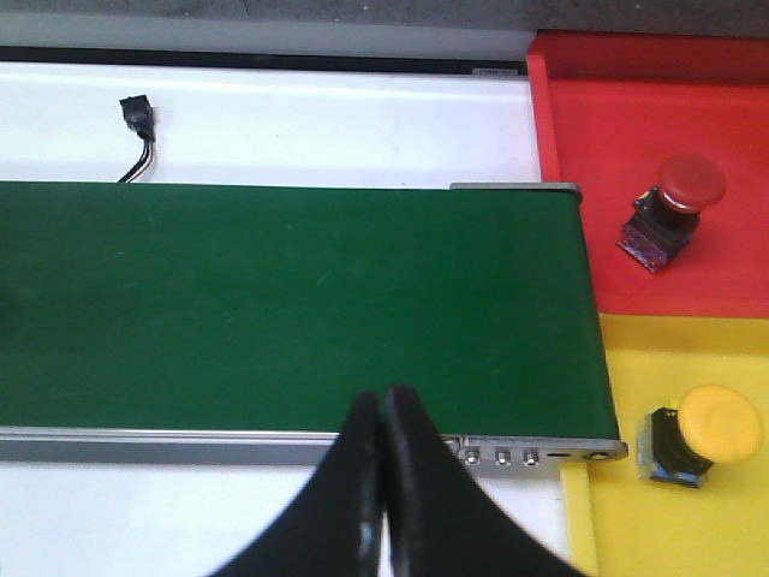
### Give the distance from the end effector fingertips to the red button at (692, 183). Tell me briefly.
roughly 305 mm

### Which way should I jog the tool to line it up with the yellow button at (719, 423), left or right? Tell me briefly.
Looks like right.

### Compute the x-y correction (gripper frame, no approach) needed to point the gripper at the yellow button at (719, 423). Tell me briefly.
Move 153 mm right and 91 mm down.

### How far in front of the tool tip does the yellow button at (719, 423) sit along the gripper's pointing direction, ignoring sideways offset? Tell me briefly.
About 138 mm.

